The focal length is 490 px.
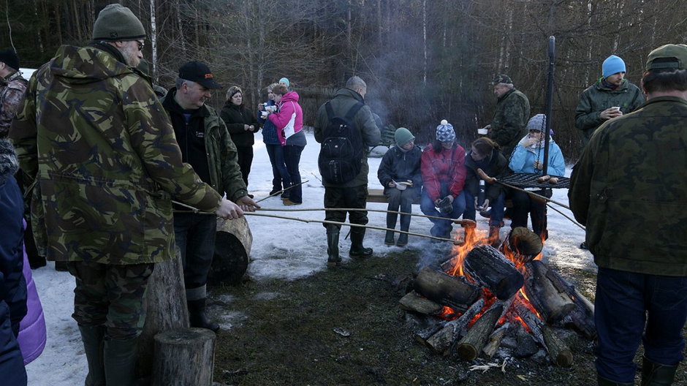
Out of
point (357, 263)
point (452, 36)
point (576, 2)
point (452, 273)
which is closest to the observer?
point (452, 273)

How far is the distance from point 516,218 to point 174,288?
462 centimetres

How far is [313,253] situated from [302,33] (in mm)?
20162

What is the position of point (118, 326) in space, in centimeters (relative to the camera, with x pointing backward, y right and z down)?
(-267, -122, 73)

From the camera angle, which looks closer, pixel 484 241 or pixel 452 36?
pixel 484 241

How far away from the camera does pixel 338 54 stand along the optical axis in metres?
22.0

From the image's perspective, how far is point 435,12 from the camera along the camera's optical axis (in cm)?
1695

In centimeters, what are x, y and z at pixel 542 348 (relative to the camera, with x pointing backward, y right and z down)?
(-376, 153, 119)

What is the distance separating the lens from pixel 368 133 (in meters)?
5.70

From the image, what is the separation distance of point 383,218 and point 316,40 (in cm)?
1537

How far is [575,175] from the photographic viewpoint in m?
2.97

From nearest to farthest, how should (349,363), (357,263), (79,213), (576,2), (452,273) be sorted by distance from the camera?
(79,213), (349,363), (452,273), (357,263), (576,2)

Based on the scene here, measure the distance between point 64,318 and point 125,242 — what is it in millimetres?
2356

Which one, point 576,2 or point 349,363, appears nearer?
point 349,363

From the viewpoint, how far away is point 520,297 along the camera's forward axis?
4.31 m

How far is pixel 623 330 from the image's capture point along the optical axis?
2.71 m

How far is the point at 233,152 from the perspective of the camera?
3998mm

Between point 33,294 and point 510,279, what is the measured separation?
11.1 ft

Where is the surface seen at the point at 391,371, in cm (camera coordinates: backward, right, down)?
(-355, 35, 129)

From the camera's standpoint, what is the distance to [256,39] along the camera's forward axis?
19641mm

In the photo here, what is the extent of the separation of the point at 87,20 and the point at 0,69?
22.1 m

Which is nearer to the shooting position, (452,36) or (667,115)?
(667,115)

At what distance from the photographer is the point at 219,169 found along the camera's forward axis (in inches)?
153
